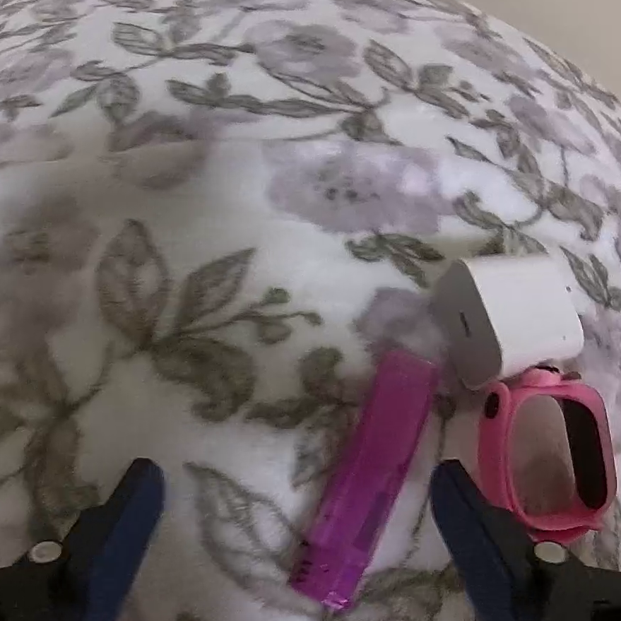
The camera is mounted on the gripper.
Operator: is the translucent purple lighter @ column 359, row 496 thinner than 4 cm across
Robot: Yes.
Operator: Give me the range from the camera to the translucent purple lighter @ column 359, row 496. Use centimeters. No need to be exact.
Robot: 12 cm.
